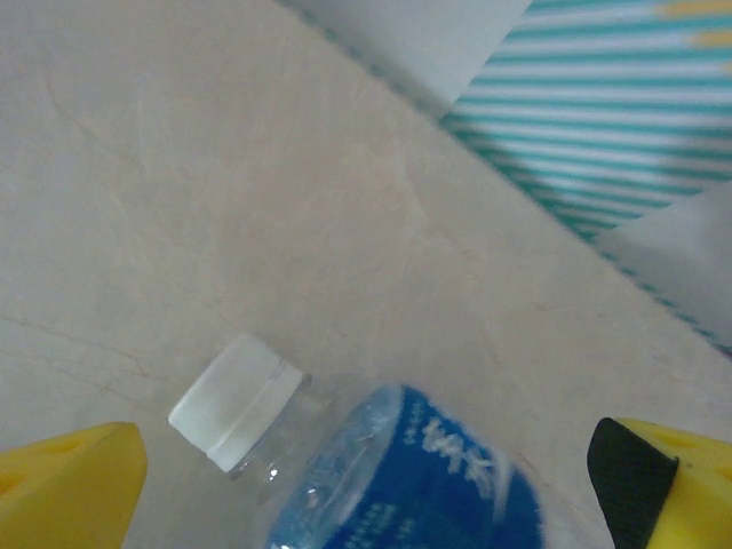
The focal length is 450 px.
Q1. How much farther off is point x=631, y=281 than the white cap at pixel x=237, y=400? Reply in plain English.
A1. Point x=631, y=281 is farther by 2.0 in.

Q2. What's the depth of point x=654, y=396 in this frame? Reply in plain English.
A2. Around 7.3 in.

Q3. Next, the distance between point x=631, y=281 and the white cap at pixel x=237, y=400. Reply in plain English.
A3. The distance is about 6.8 in.

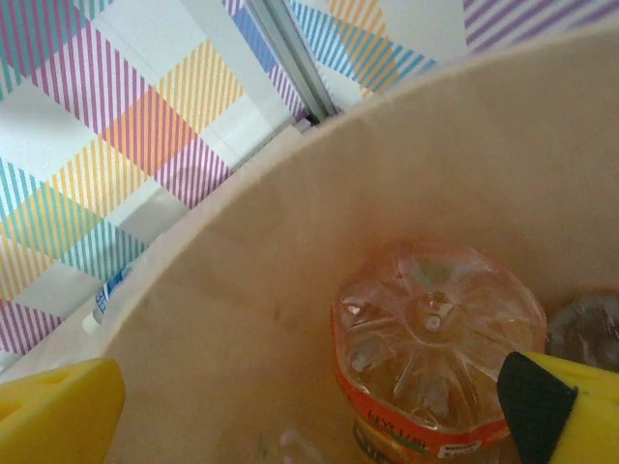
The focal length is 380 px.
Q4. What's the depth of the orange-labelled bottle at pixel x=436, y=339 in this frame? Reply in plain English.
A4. Around 5.1 in.

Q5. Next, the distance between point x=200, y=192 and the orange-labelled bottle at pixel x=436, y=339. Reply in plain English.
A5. The distance is about 20.0 in.

